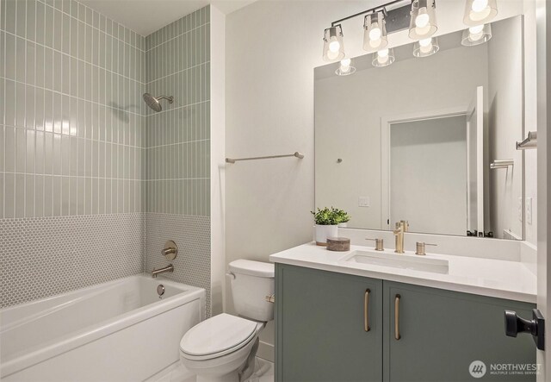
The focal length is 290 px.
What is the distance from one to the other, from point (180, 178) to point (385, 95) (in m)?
1.65

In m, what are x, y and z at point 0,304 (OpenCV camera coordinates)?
(-1.67, 0.69, 1.77)

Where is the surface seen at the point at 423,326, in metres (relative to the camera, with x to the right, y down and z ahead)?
(0.54, 0.49, 1.07)

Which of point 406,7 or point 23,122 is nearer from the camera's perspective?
point 406,7

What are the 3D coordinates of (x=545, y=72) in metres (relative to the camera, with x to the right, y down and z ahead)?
(0.51, -0.22, 0.55)

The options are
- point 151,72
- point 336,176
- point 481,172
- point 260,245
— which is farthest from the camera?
point 151,72

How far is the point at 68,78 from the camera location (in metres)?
2.12

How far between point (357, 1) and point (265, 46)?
686 mm

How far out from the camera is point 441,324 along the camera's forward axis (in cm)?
104

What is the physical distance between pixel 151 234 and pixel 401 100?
88.4 inches

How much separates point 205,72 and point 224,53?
259mm

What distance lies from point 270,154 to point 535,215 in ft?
4.81

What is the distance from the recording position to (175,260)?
240cm

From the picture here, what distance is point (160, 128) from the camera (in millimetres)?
2549

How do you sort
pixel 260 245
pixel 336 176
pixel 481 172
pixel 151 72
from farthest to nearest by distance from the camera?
pixel 151 72 > pixel 260 245 > pixel 336 176 > pixel 481 172

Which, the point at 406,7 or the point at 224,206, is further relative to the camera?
the point at 224,206

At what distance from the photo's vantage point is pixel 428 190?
5.08 ft

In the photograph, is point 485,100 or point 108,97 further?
point 108,97

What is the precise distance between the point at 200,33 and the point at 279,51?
70cm

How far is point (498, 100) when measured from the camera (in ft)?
4.55

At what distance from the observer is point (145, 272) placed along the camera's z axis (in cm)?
262

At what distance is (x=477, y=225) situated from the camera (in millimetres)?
1430

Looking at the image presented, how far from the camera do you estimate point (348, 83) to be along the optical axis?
70.1 inches
